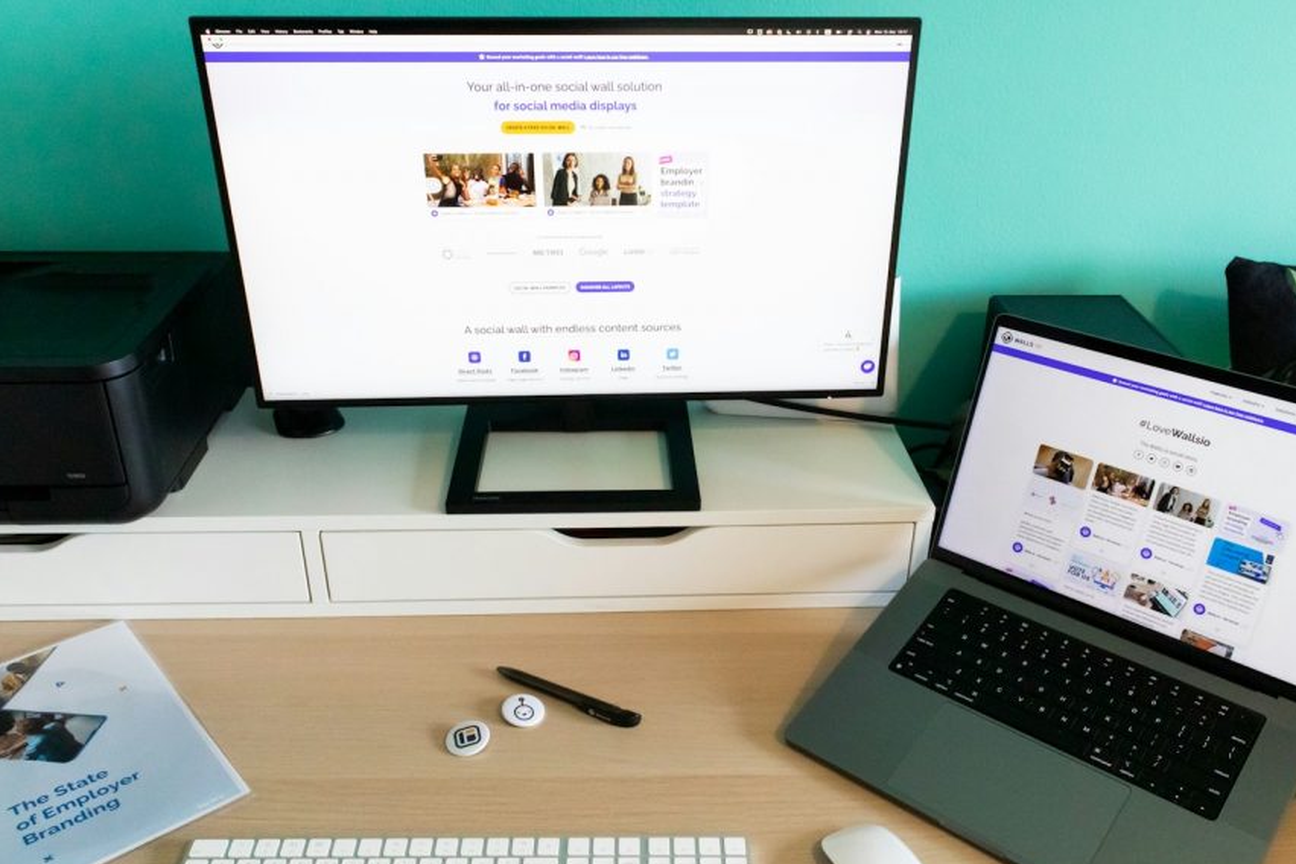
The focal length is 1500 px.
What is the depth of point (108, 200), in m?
1.415
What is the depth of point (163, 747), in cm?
116.2
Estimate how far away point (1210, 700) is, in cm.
112.9
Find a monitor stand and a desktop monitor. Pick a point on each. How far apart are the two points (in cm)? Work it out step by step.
Monitor stand: at (577, 420), depth ≈ 137.4 cm
Desktop monitor: at (559, 216), depth ≈ 122.6 cm
Offset across the image ≈ 16.0 cm
Depth offset = 137.4 - 122.6 = 14.8 cm
Total distance = √(offset across the image² + depth offset²) = √(16.0² + 14.8²) = 21.8 cm
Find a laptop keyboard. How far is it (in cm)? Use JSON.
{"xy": [1085, 703], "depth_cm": 114.4}
